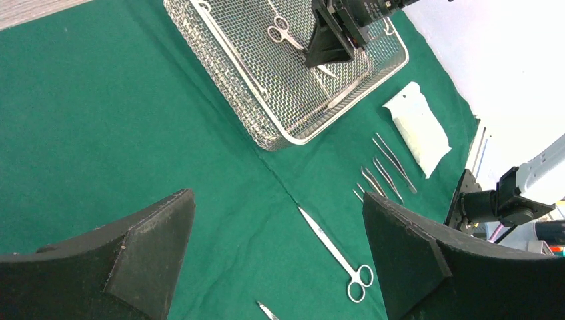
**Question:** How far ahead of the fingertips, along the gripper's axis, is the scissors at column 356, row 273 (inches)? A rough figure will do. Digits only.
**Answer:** 2

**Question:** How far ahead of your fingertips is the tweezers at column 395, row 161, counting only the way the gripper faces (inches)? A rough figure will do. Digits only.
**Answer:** 10

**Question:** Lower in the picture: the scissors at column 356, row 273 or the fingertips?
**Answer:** the scissors at column 356, row 273

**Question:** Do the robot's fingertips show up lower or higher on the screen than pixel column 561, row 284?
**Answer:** higher

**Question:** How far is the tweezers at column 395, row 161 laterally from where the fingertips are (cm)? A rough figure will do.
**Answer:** right: 21

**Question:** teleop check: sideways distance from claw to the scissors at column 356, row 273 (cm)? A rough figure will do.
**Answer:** right: 11

